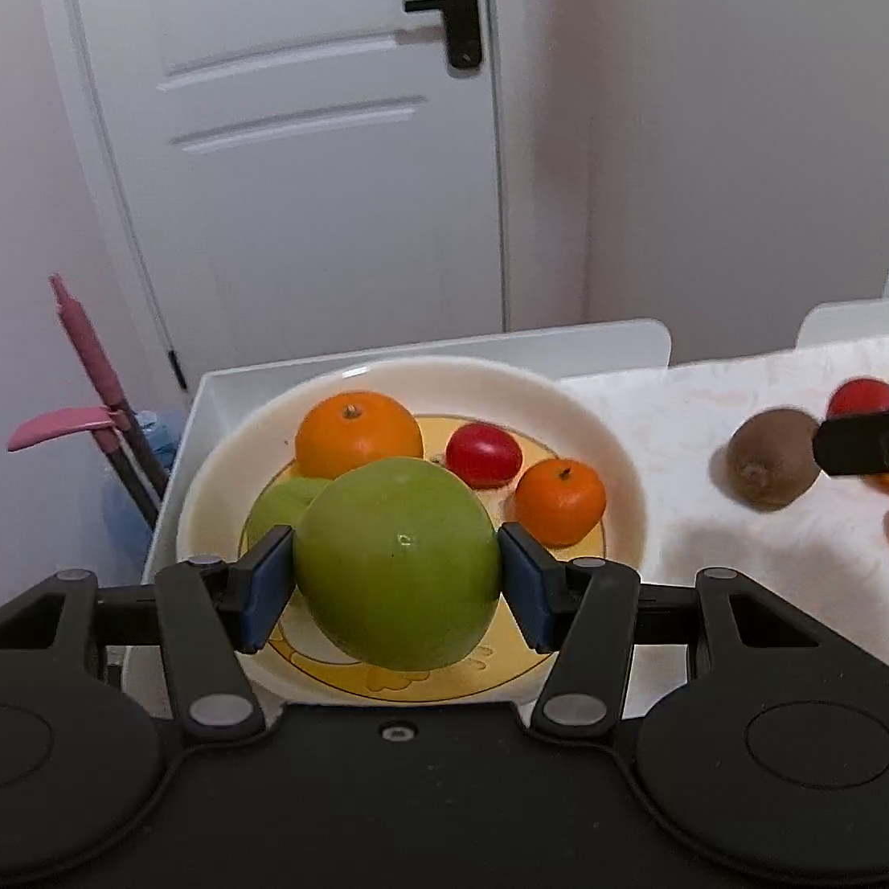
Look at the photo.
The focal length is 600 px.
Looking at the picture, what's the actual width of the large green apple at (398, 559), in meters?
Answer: 0.046 m
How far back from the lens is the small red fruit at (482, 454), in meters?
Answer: 0.273 m
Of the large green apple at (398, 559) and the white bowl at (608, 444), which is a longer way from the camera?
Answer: the white bowl
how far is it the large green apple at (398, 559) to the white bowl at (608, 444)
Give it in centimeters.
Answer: 17.2 cm
